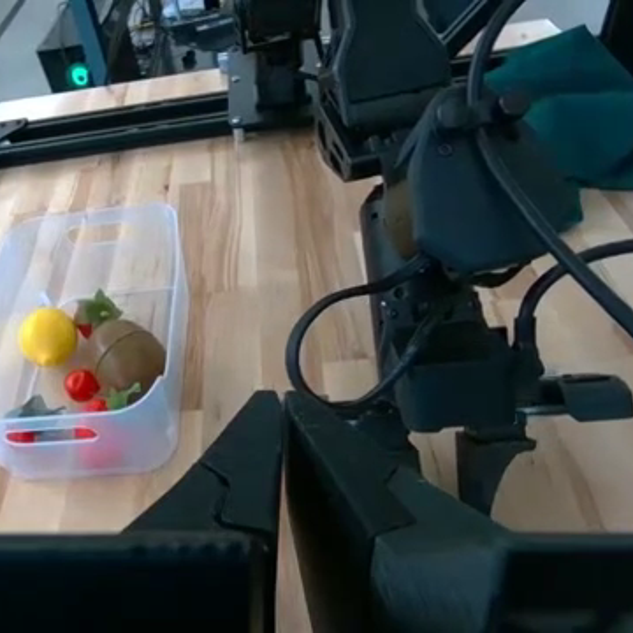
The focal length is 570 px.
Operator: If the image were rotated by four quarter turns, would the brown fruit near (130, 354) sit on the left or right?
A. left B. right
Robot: A.
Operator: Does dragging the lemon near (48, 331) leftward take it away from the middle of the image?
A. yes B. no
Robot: A.
